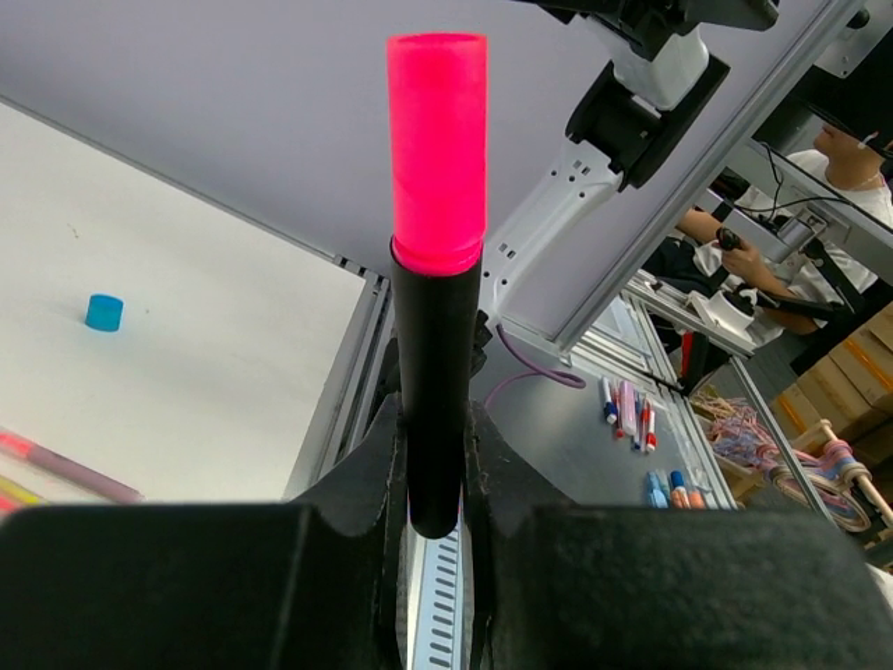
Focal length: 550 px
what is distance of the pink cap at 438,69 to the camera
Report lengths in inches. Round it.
3
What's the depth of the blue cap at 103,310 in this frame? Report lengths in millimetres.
473
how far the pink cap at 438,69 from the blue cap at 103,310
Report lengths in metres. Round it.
0.50
